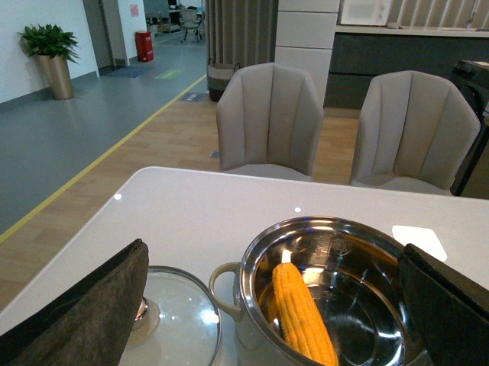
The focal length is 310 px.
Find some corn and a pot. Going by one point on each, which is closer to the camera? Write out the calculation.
Corn: at (302, 325), depth: about 33.2 cm
Pot: at (345, 259), depth: about 44.2 cm
Depths: 33.2 < 44.2
Closer: corn
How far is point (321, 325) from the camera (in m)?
0.337
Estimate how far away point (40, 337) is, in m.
0.059
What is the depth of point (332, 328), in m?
0.411
